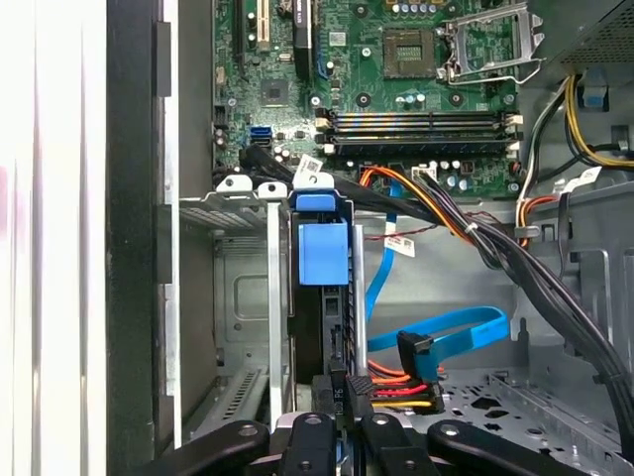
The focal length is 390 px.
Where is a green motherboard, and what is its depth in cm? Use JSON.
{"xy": [374, 57], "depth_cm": 31.7}
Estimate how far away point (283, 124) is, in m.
0.313
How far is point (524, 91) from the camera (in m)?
0.327
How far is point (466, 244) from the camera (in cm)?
33.0
